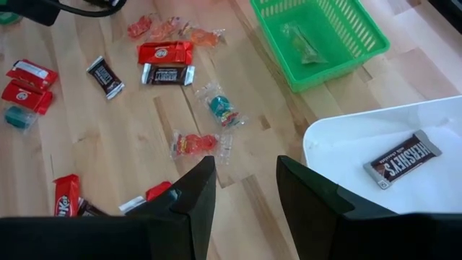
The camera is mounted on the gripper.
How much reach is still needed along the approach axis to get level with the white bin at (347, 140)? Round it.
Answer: about 16cm
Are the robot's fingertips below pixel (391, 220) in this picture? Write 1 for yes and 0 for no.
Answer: 0
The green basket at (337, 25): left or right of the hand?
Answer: right
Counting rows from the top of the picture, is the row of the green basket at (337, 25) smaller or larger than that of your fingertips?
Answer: smaller
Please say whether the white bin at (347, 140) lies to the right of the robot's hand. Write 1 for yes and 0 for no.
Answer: 1
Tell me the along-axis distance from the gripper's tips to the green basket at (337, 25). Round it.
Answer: about 24cm
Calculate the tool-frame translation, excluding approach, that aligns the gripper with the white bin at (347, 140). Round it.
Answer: 13cm right, 5cm down
